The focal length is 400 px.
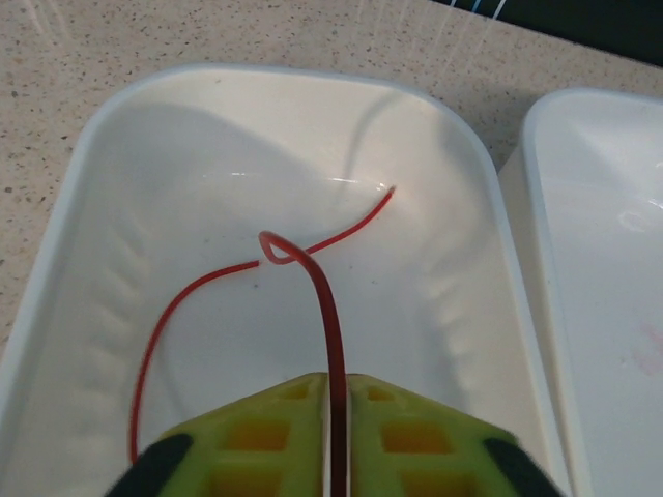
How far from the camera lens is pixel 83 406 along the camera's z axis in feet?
0.477

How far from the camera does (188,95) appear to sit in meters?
0.174

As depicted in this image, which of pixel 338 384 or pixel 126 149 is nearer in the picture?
pixel 338 384

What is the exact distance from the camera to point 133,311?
0.179m

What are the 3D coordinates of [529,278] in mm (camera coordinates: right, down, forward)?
(76, 11, 153)

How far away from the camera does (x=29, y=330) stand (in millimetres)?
116

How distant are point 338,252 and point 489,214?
7.8 centimetres

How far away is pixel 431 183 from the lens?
20.2 cm

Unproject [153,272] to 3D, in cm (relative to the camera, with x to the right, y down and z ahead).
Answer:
(-8.4, 1.2, 19.0)

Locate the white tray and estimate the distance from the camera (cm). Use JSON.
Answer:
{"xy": [62, 207], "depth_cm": 13.3}

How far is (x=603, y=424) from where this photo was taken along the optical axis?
0.190 meters

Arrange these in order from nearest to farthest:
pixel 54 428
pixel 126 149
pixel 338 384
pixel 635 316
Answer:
1. pixel 338 384
2. pixel 54 428
3. pixel 126 149
4. pixel 635 316

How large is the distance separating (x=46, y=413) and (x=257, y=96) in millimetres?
144

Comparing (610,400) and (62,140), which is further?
(62,140)

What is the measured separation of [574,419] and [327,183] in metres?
0.154

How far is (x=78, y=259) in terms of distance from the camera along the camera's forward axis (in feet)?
0.458

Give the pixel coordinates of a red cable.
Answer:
(329, 312)

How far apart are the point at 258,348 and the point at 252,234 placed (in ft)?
0.191

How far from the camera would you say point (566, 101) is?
198 millimetres
